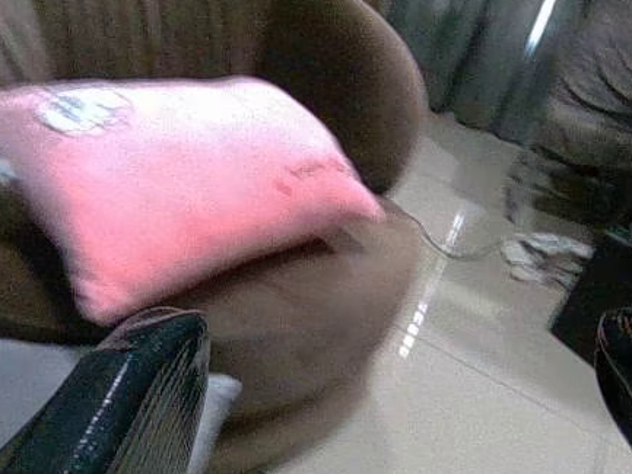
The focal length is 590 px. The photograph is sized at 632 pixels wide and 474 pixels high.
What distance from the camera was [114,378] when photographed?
0.071 m

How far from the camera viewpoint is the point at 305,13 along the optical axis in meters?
1.044

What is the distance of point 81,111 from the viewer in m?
0.611

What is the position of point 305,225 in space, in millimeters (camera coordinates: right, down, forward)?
(-11, -13, 710)

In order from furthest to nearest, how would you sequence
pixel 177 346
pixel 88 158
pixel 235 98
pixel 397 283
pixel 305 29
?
pixel 305 29 → pixel 397 283 → pixel 235 98 → pixel 88 158 → pixel 177 346

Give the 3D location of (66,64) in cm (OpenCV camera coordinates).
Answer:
(-37.4, -25.8, 93.8)

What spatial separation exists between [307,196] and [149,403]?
62.3 centimetres

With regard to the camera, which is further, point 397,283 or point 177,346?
point 397,283

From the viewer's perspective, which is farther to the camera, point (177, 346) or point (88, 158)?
point (88, 158)

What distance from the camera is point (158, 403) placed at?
7.6 centimetres

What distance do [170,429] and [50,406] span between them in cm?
1.9

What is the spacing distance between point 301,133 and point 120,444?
0.672 meters

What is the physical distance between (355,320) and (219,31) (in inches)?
22.24

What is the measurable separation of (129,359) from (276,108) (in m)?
0.685

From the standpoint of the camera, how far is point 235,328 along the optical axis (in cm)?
68.5

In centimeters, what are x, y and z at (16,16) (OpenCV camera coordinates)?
(-41.2, -30.3, 87.1)

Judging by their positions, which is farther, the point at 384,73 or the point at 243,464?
the point at 384,73

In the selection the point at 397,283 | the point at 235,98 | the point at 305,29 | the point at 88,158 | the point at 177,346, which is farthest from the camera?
the point at 305,29

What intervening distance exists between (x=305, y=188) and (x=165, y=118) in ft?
0.551

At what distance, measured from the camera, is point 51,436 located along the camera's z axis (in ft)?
0.205

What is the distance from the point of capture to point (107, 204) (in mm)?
558

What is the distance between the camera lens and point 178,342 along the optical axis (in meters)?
0.084

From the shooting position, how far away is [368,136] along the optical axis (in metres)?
1.013
